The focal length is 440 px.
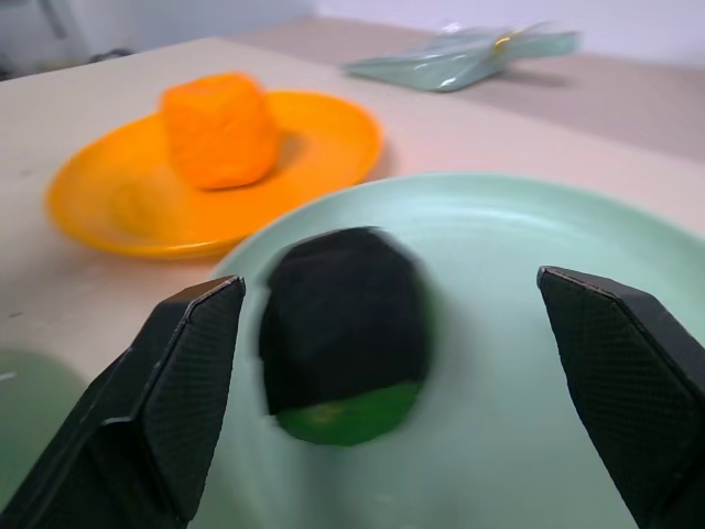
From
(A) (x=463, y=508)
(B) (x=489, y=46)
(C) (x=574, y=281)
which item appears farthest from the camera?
(B) (x=489, y=46)

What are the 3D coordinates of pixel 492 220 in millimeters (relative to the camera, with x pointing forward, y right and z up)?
(205, 69, 20)

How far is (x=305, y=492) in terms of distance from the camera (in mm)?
115

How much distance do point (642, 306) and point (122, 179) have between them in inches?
11.40

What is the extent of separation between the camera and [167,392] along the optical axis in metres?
0.064

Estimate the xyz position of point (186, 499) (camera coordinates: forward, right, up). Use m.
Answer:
(0.067, -0.025, -0.037)

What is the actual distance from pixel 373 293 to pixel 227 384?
0.048 m

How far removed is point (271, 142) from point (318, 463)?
20.4 centimetres

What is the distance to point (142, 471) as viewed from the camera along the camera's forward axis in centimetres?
6.1

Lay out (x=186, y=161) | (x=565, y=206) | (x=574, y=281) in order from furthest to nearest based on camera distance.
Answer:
(x=186, y=161) > (x=565, y=206) > (x=574, y=281)

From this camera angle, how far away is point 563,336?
9.1 centimetres

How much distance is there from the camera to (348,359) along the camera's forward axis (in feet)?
0.365

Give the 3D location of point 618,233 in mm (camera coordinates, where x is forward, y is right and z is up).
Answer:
(175, 111, 13)

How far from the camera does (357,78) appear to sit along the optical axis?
41.2 centimetres

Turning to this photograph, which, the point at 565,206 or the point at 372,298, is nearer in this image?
the point at 372,298

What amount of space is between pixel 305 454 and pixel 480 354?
6.4cm

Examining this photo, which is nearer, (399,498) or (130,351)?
(130,351)

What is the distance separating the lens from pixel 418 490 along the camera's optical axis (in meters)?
0.115

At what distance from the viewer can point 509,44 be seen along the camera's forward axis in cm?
36.6

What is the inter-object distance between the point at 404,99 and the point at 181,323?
332 millimetres

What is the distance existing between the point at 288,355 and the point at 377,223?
11.2cm

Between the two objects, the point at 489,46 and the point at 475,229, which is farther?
the point at 489,46

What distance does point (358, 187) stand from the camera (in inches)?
8.61
